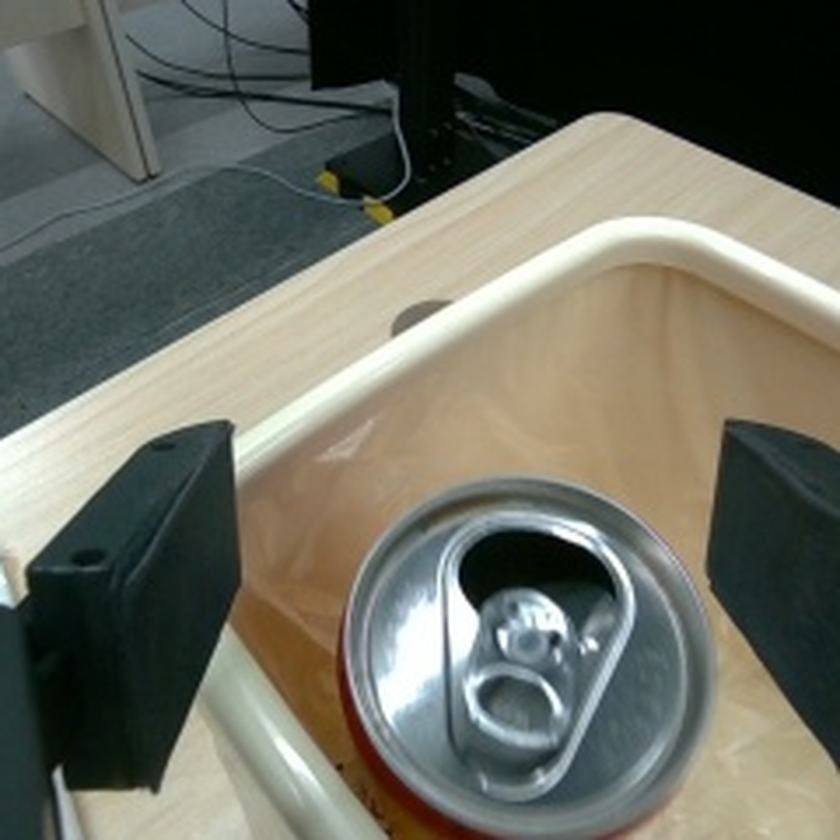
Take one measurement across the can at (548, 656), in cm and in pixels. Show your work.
Real size ≈ 5.2 cm
Edges: (341, 656), (712, 656)
Apparent size = 712 − 341 = 371 px
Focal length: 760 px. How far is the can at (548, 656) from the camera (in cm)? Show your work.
Depth = focal length × real size / apparent size = 760 × 5.2 / 371 = 10.7 cm
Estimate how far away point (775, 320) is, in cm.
18.1
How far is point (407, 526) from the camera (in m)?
0.122
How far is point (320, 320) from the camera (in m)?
0.380
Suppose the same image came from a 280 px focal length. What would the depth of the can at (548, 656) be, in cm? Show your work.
Depth = focal length × real size / apparent size = 280 × 5.2 / 371 = 3.9 cm
